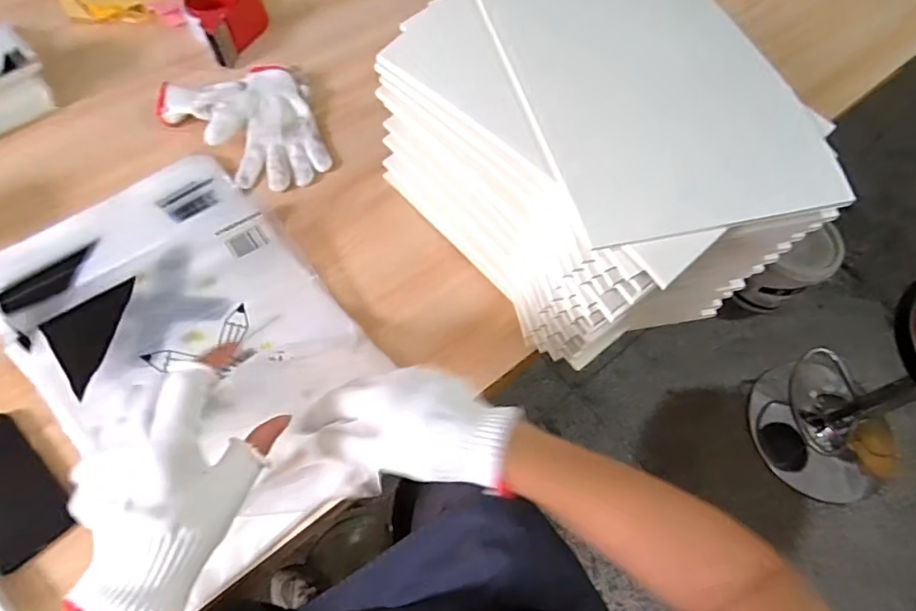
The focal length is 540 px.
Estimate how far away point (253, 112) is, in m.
0.72
